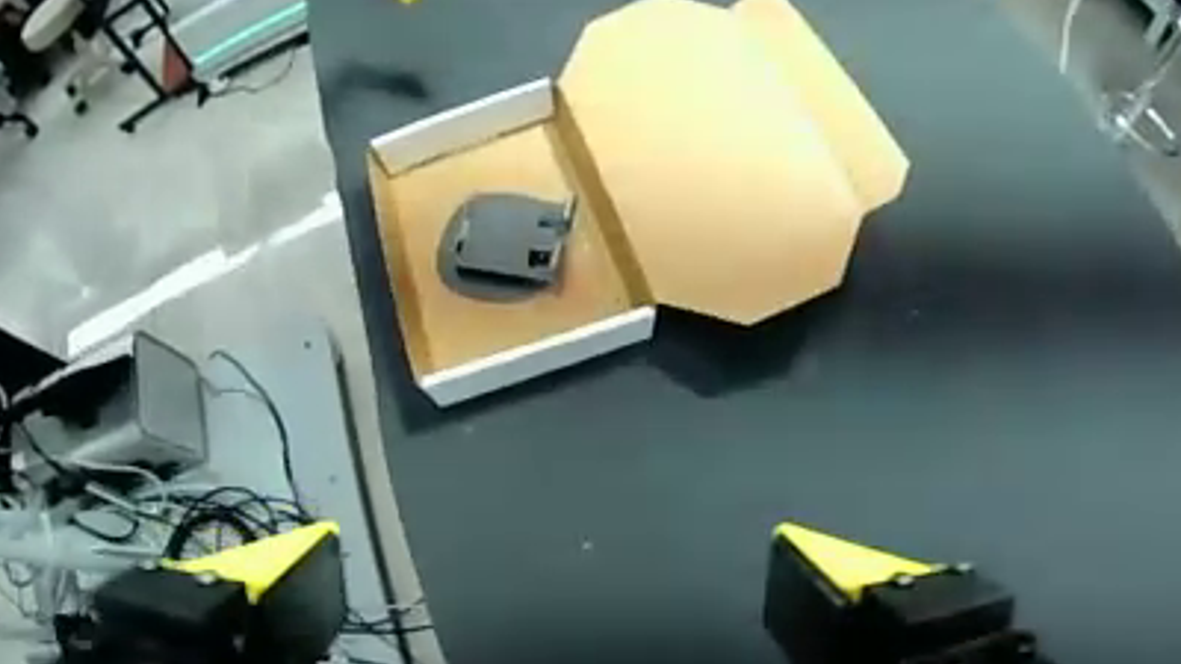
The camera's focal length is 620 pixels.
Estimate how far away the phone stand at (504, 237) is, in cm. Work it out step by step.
Real size ≈ 7.1 cm
Opposite edges: (497, 299), (510, 197)
Apparent size = sqrt((510 - 497)^2 + (299 - 197)^2) = 103 px
Depth = focal length * real size / apparent size = 620 * 7.1 / 103 = 42.7 cm
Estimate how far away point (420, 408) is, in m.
0.390
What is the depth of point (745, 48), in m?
0.399
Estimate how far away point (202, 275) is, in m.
1.393
